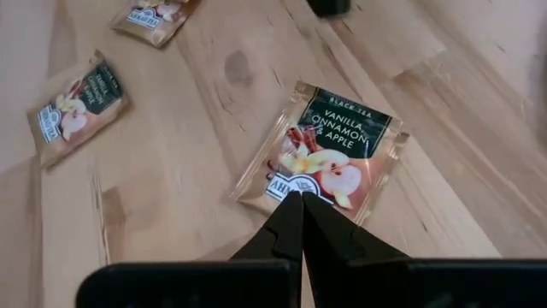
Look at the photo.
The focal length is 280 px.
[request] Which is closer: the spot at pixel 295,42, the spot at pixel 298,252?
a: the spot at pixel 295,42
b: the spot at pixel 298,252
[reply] b
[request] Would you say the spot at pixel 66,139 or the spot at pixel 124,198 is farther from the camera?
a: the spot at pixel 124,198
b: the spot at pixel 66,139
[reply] b
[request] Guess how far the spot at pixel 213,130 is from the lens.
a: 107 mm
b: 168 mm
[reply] b
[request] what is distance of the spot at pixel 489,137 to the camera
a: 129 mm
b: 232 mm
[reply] a
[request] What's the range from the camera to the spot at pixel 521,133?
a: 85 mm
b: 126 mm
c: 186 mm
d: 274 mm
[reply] b
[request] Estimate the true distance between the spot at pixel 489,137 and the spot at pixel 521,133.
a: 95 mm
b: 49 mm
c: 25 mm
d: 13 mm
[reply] d
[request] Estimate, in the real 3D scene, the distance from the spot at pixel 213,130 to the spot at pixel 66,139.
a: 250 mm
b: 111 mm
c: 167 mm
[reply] b
